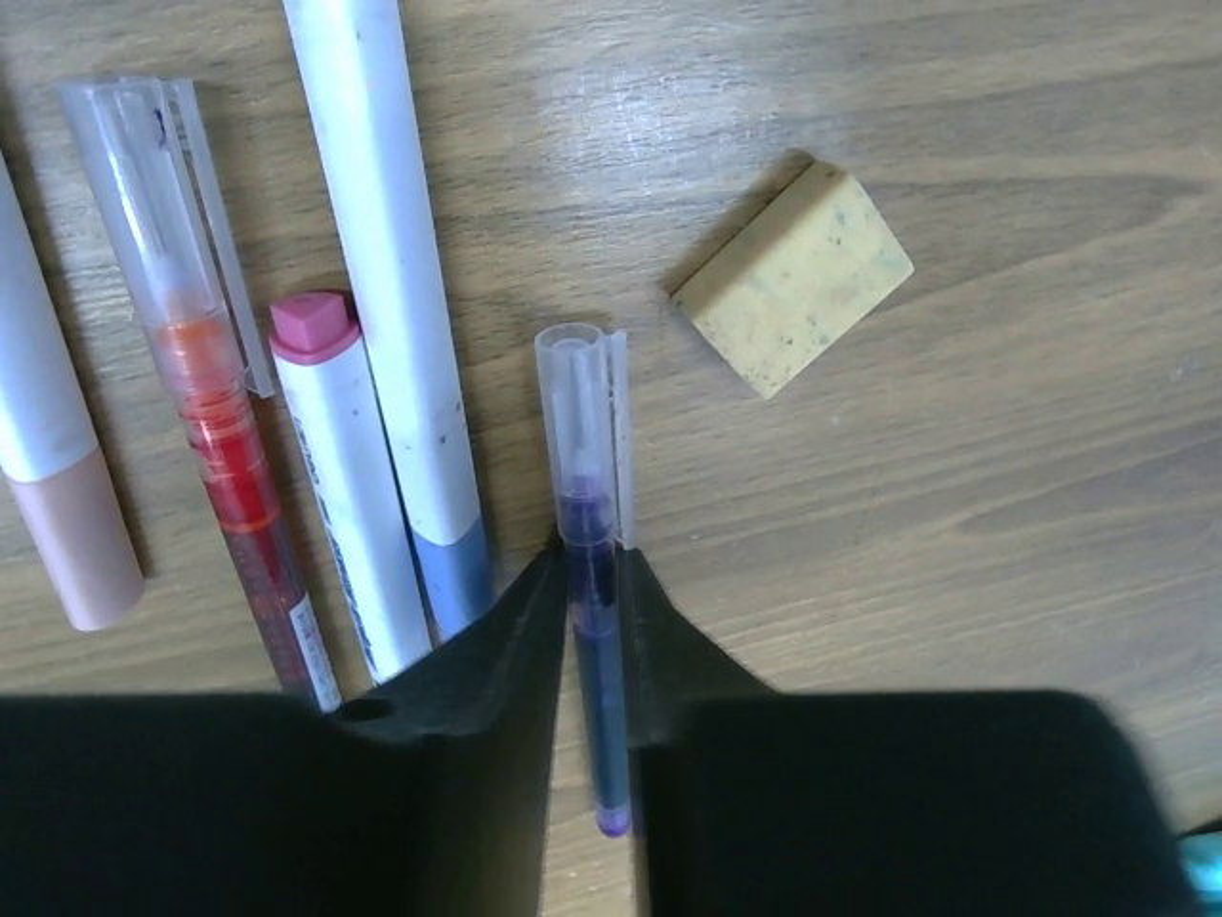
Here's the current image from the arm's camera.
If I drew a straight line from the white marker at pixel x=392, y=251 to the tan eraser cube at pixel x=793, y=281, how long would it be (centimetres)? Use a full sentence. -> The straight-line distance between the white marker at pixel x=392, y=251 and the tan eraser cube at pixel x=793, y=281 is 5.9 centimetres.
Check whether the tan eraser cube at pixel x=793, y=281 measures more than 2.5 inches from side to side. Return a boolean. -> False
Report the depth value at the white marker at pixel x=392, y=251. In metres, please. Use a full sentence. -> The z-distance from the camera to the white marker at pixel x=392, y=251 is 0.103 metres.
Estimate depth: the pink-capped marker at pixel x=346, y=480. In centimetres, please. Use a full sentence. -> The camera is separated from the pink-capped marker at pixel x=346, y=480 by 11.9 centimetres.
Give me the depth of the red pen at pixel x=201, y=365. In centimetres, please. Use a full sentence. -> The z-distance from the camera to the red pen at pixel x=201, y=365 is 10.5 centimetres.
